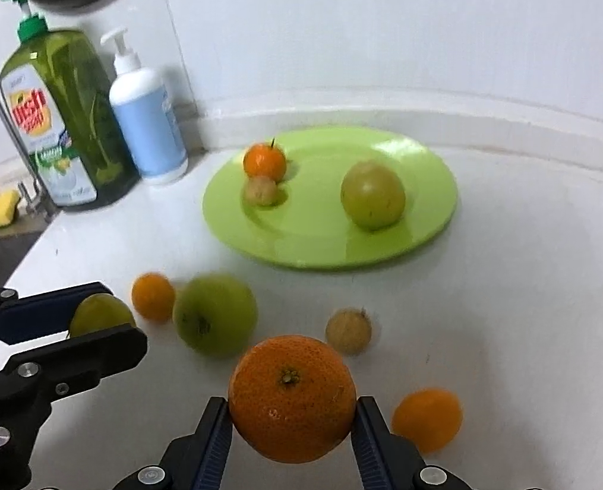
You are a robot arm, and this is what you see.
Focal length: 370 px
Question: Which is closer: the surface at column 571, row 178, the surface at column 299, row 423? Format: JSON
Answer: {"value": "surface at column 299, row 423"}

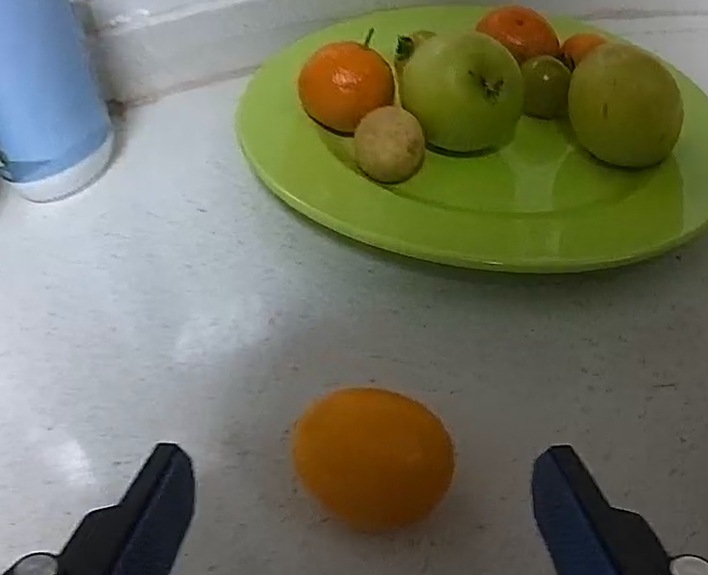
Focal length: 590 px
Question: Which is closer: the surface at column 431, row 183, the surface at column 506, row 422? Format: JSON
Answer: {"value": "surface at column 506, row 422"}

